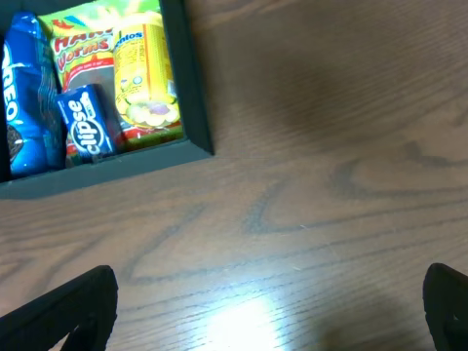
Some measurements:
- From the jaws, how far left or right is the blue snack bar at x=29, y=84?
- 23.5 cm to the left.
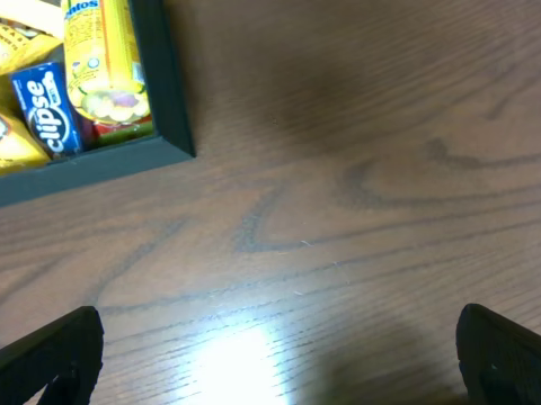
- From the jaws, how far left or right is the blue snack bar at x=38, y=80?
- 16.7 cm to the left.
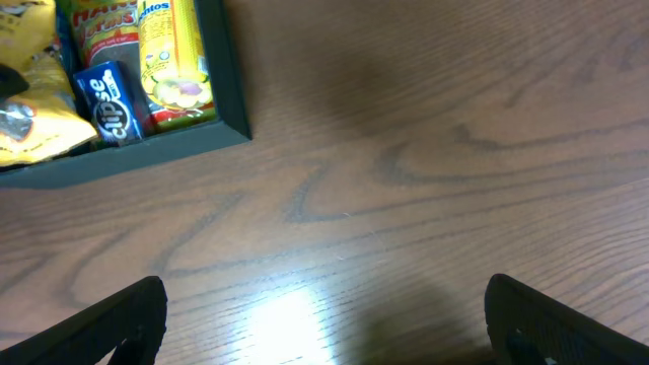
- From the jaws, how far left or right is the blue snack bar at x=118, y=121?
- 16.9 cm to the left.
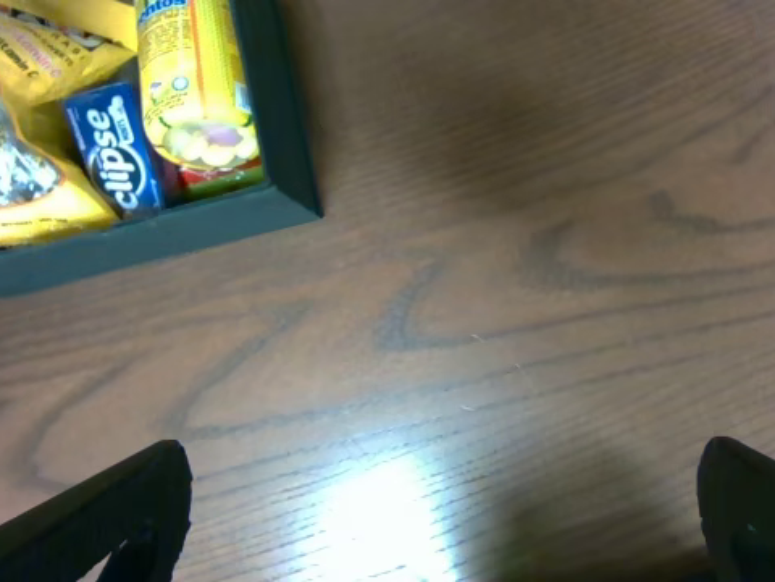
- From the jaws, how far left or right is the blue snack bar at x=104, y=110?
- 16.8 cm to the left.
